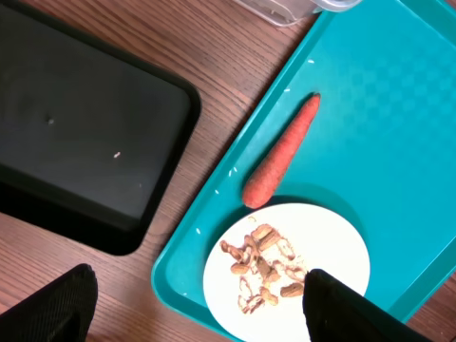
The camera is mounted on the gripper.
Operator: Hand placement for shoving the carrot toward the gripper: right or left side of it, from the camera's view?
[a] left
[b] right
Robot: [b]
Operator: If the hand sits mid-frame, which side of it, right or left, has more room to spare because of the black tray at x=47, y=123?
[a] left
[b] right
Robot: [b]
